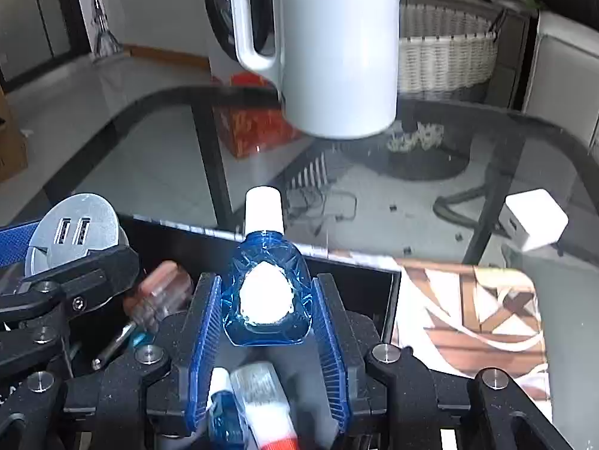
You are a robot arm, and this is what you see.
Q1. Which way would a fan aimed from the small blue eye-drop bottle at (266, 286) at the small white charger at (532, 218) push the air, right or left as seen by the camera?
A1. right

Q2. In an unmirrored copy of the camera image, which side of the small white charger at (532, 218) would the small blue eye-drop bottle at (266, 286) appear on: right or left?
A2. left

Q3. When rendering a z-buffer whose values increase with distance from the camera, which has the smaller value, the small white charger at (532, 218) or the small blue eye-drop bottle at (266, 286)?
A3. the small blue eye-drop bottle

